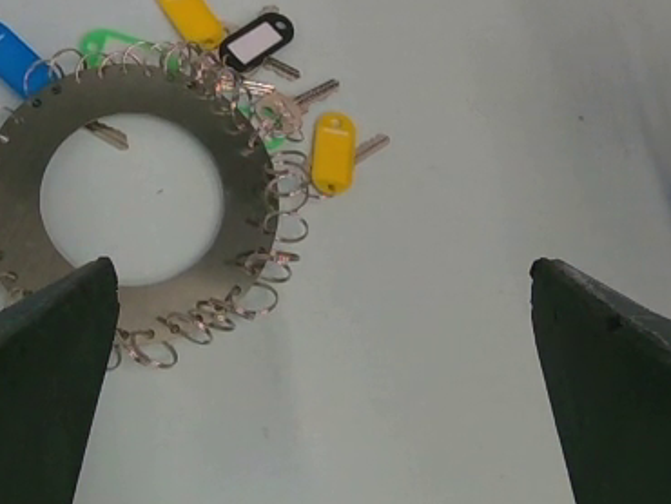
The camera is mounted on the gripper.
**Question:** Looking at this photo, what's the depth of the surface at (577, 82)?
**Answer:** 0.436 meters

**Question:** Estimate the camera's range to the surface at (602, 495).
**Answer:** 0.116 meters

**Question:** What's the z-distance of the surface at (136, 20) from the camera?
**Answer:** 0.362 meters

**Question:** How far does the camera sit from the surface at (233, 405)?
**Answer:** 0.328 meters

